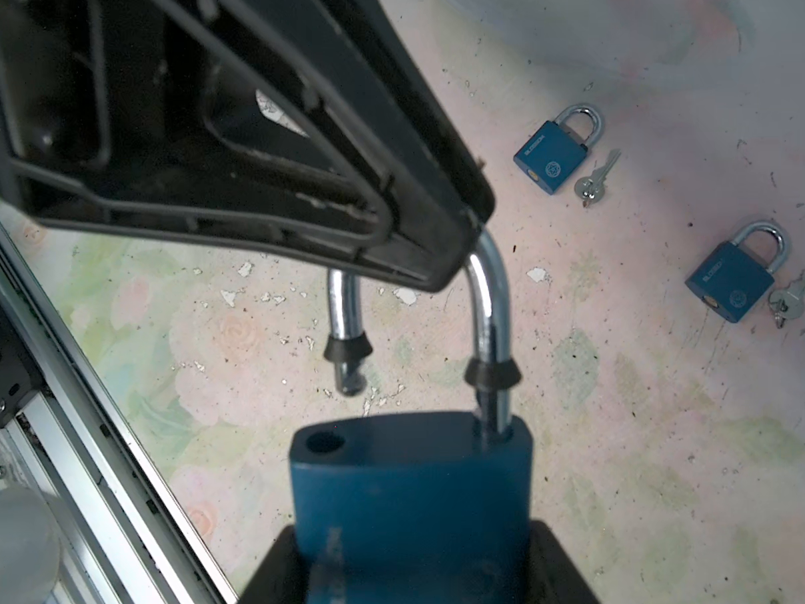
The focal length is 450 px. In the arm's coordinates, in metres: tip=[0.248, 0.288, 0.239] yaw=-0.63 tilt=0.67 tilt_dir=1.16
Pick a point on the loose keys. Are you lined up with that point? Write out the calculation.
Loose keys: pixel (596, 179)
Going straight down, the gripper lands at: (403, 547)
Offset right in the picture: about 0.102 m
Offset up in the picture: about 0.162 m
Picture right, in the arm's axes = (cos(yaw), sin(yaw)) = (cos(-0.63), sin(-0.63)) = (0.808, -0.589)
Picture up, in the arm's axes = (-sin(yaw), cos(yaw)) = (0.589, 0.808)
Move = offset right * picture right + offset up * picture up = 0.102 * (0.808, -0.589) + 0.162 * (0.589, 0.808) = (0.178, 0.071) m
Target = tip + move = (0.248, 0.288) + (0.178, 0.071) = (0.426, 0.359) m
Length of the move = sqrt(0.178^2 + 0.071^2) = 0.192 m
Lined up (within 0.02 m)? 0.192 >= 0.02, so no
